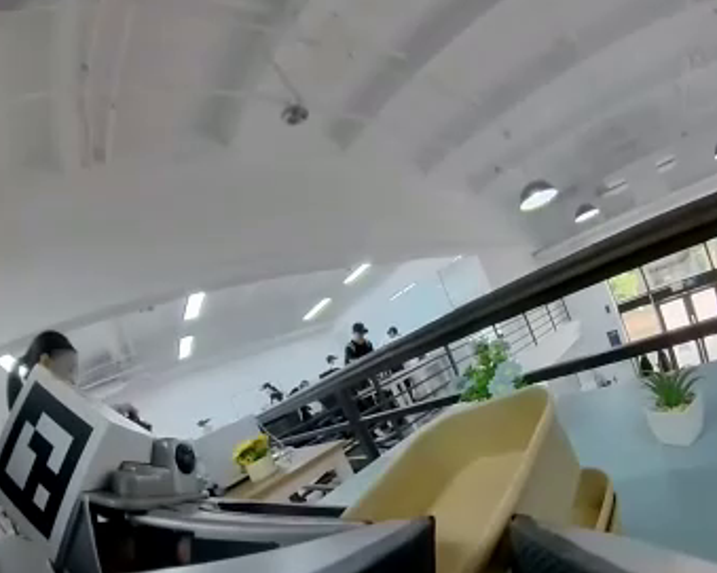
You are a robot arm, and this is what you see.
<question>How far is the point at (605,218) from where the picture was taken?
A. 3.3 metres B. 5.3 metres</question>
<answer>B</answer>
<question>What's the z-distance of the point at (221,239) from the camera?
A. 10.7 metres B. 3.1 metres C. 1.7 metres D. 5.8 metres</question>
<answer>B</answer>
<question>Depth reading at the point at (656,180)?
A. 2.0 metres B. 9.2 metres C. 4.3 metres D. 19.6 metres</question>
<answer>C</answer>
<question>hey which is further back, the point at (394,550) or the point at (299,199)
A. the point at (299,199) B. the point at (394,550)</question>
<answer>A</answer>
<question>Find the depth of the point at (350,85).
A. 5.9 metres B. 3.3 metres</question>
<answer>B</answer>
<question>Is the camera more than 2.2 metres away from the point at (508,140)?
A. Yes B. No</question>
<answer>A</answer>
